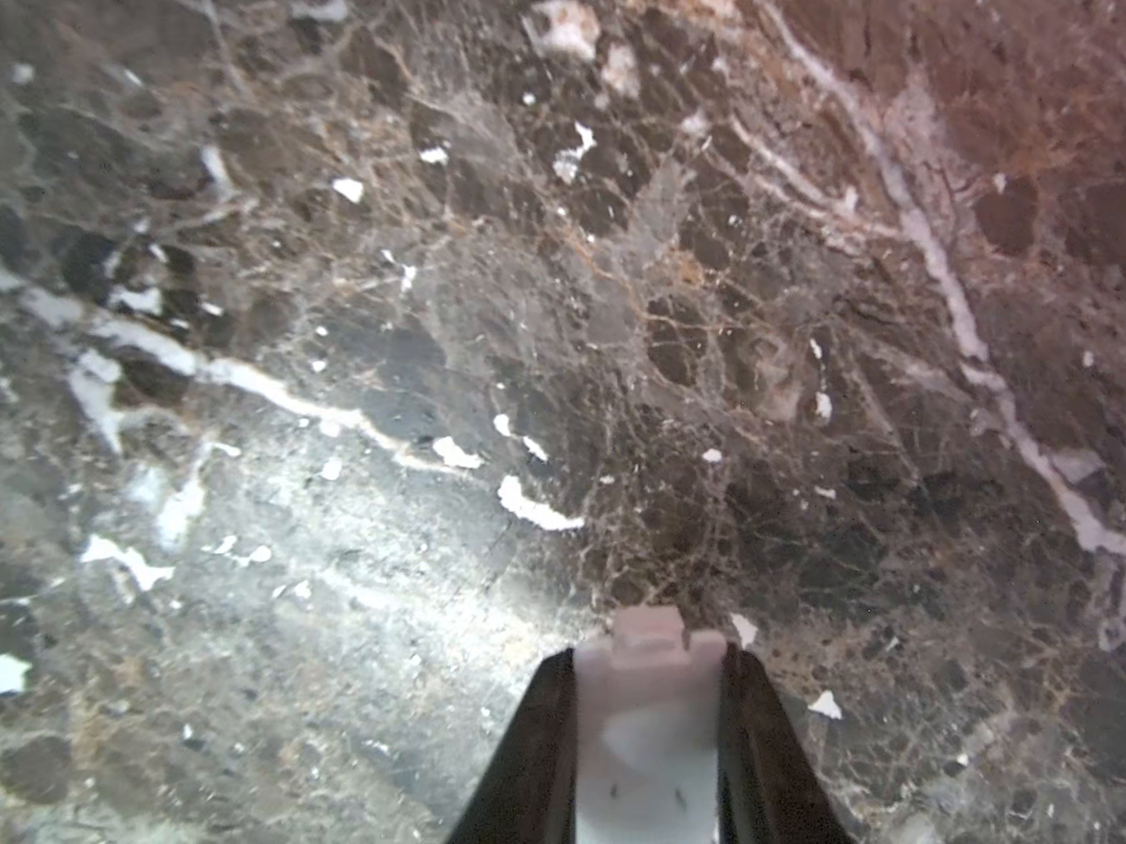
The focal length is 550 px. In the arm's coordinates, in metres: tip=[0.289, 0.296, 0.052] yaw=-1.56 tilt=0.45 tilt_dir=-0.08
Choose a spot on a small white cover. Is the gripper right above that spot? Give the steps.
Small white cover: pixel (646, 711)
Going straight down, the gripper lands at: (635, 685)
Gap right in the image ~ 0.002 m
Gap up in the image ~ -0.001 m
Image right, in the arm's axes = (cos(yaw), sin(yaw)) = (cos(-1.56), sin(-1.56)) = (0.011, -1.000)
Image up, in the arm's axes = (-sin(yaw), cos(yaw)) = (1.000, 0.011)
Move = gap right * image right + gap up * image up = 0.002 * (0.011, -1.000) + (-0.001) * (1.000, 0.011) = (-0.001, -0.002) m
Goal = tip + move = (0.289, 0.296) + (-0.001, -0.002) = (0.288, 0.294) m
Distance to move = sqrt((-0.001)**2 + (-0.002)**2) = 0.002 m
Lined up (within 0.02 m)? 0.002 < 0.02, so yes
